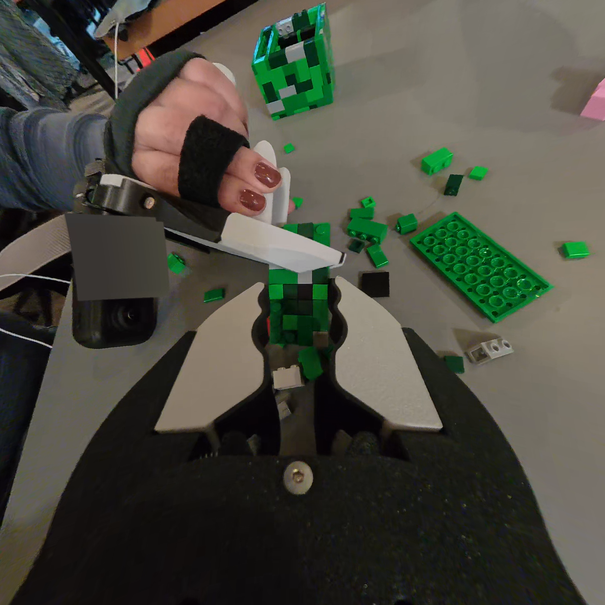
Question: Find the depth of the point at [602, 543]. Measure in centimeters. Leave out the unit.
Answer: 9.1

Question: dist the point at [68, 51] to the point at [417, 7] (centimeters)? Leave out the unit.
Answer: 436.4

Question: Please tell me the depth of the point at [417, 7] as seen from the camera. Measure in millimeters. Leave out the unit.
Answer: 268

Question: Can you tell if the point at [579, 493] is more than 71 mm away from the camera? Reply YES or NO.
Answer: YES

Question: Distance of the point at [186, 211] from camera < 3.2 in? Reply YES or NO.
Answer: NO

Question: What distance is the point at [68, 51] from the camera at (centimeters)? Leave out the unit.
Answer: 275.2

